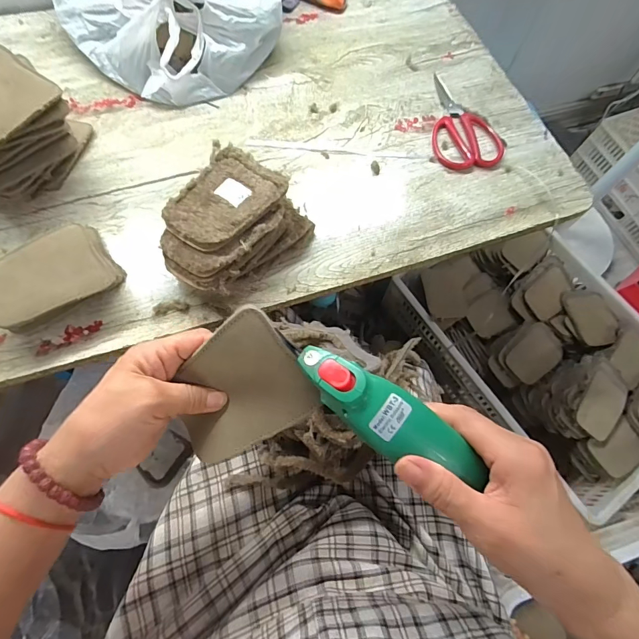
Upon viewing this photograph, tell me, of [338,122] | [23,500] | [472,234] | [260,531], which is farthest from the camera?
[338,122]

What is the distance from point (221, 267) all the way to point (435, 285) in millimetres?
643

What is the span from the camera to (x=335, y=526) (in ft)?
1.228

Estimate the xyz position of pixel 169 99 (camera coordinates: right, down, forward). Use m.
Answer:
(-0.212, -0.311, 0.550)

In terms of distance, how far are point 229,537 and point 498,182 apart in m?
0.552

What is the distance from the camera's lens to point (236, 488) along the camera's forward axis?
37.6 cm

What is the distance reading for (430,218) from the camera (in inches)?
20.25

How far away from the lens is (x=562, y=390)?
2.571 ft

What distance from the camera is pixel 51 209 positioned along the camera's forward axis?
481 mm

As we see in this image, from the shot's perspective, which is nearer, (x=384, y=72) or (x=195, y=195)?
(x=195, y=195)

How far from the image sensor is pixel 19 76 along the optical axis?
40.9 cm

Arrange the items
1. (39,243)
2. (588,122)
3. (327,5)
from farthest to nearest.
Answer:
(588,122) → (327,5) → (39,243)

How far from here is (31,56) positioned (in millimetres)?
590

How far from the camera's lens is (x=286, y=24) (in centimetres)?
65.5

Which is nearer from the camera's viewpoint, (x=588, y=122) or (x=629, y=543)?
(x=629, y=543)

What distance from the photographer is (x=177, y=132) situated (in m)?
0.544

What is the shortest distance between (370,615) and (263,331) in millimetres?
209

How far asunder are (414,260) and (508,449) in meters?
0.302

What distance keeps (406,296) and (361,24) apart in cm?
50.9

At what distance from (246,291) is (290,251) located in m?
0.072

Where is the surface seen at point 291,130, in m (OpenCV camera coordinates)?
(-0.040, -0.274, 0.562)

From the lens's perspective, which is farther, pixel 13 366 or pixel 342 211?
pixel 342 211

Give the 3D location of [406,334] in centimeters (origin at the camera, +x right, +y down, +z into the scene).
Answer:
(21.5, 3.7, 95.6)
